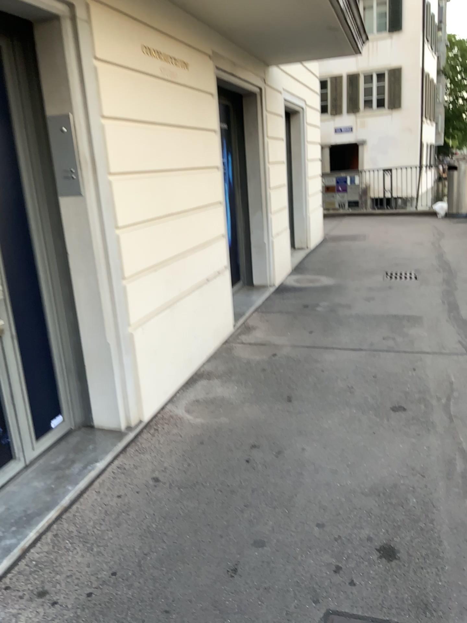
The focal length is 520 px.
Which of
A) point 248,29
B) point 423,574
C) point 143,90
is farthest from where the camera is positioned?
point 248,29

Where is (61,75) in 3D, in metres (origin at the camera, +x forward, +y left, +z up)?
(2.47, 0.82, 1.11)

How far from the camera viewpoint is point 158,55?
3.18 meters

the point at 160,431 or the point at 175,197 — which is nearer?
the point at 160,431

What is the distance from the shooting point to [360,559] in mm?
1914

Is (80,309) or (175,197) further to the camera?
(175,197)

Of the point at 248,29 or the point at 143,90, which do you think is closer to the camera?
the point at 143,90

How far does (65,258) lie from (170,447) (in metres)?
1.14

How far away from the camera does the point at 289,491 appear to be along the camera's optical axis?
232 cm

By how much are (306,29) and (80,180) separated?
2677 millimetres

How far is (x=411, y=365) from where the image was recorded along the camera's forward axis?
3.58 metres

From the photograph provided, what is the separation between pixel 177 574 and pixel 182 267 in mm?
2115

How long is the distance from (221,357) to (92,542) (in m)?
2.03

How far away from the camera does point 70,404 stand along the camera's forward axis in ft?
9.52

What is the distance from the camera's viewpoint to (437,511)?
2.14 meters

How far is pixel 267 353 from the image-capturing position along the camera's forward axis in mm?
4004

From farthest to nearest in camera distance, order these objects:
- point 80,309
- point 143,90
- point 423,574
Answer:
point 143,90
point 80,309
point 423,574

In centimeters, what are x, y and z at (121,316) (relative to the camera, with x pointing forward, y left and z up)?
(286, 62, -4)

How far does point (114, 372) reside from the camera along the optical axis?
114 inches

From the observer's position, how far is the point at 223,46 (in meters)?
4.34

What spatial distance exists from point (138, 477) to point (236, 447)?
0.52m

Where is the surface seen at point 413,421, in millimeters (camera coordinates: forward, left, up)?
(2848, -977, -608)

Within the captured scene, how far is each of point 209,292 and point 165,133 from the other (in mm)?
1295
